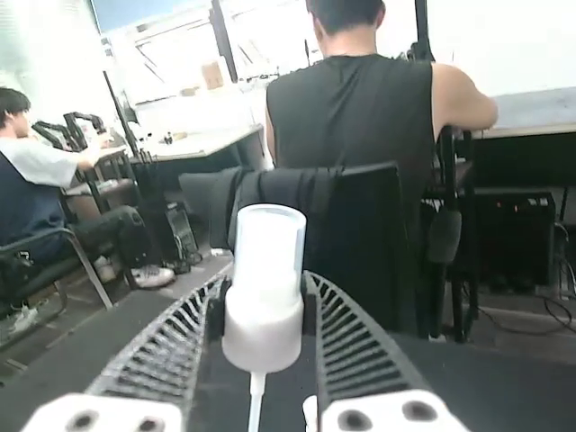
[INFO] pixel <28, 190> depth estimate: 6.0 feet
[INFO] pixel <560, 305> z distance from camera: 4.3 feet
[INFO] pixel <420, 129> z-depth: 2.4 feet
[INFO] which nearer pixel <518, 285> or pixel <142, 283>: pixel <518, 285>
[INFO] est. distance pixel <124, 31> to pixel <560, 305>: 9.0 feet
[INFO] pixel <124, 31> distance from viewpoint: 8.7 feet
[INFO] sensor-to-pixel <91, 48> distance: 9.5 feet
